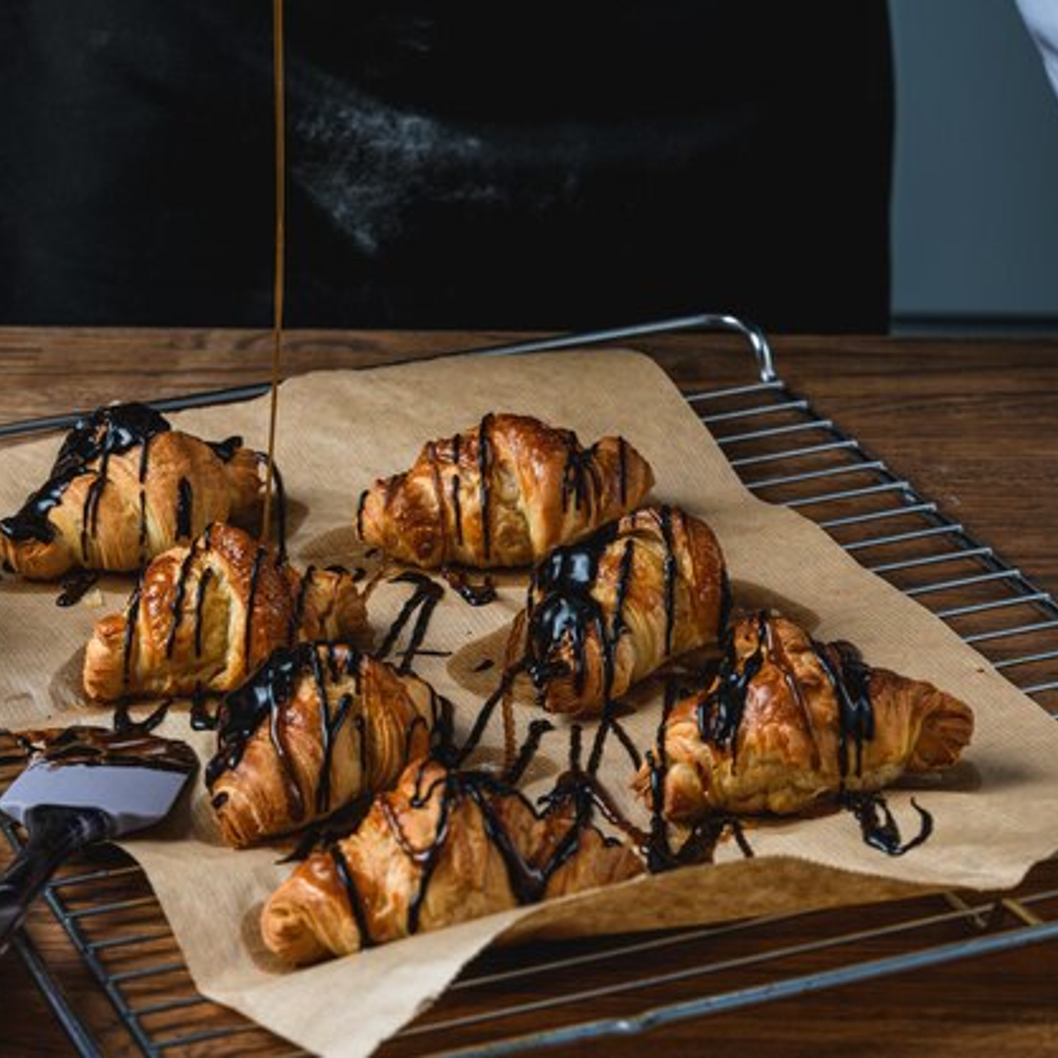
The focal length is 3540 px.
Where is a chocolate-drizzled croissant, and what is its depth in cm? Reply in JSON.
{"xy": [442, 863], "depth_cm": 116.6}
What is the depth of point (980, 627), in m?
1.40
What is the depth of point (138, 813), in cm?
121.8
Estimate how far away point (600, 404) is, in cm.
161.2
